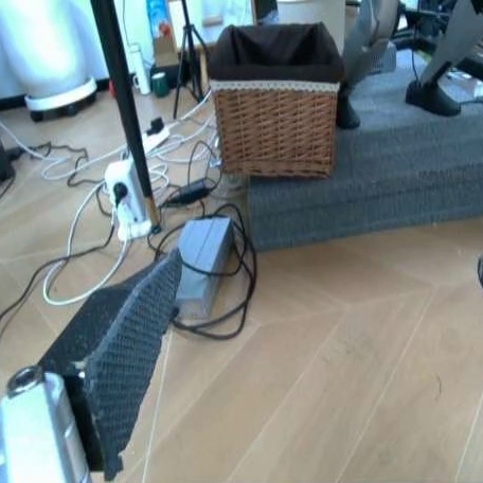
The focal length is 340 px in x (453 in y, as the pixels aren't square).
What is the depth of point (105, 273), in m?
0.951
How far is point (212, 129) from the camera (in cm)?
161.0
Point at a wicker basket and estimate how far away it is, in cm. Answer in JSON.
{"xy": [275, 124], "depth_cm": 85.1}
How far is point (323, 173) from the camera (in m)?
0.914
